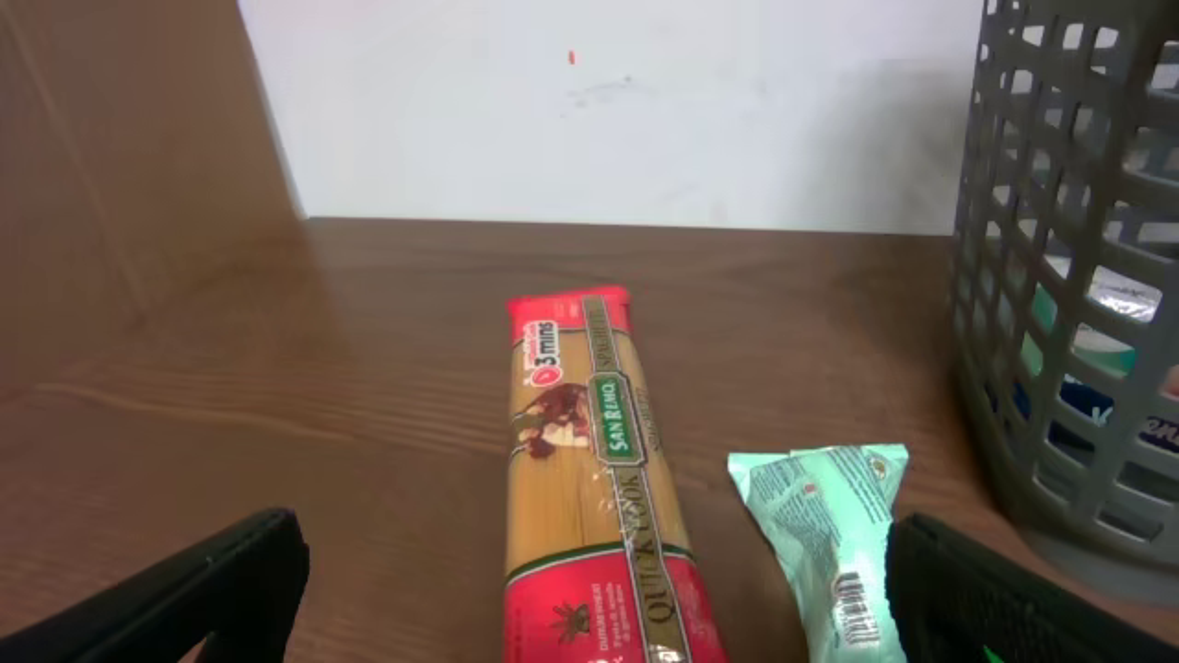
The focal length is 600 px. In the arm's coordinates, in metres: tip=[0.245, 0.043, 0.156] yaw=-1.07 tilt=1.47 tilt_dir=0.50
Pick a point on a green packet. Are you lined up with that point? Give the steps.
Green packet: pixel (817, 490)
Spot straight below the gripper: below the picture
Gap right in the picture: about 0.090 m
Gap up in the picture: about 0.121 m
Picture right, in the arm's axes = (cos(yaw), sin(yaw)) = (cos(-1.07), sin(-1.07)) = (0.480, -0.877)
Picture up, in the arm's axes = (-sin(yaw), cos(yaw)) = (0.877, 0.480)
Move = gap right * picture right + gap up * picture up = 0.090 * (0.480, -0.877) + 0.121 * (0.877, 0.480) = (0.149, -0.021) m
Goal = tip + move = (0.245, 0.043) + (0.149, -0.021) = (0.394, 0.022) m
Length of the move = sqrt(0.149^2 + (-0.021)^2) = 0.150 m
Lined up (within 0.02 m)? 0.150 >= 0.02, so no
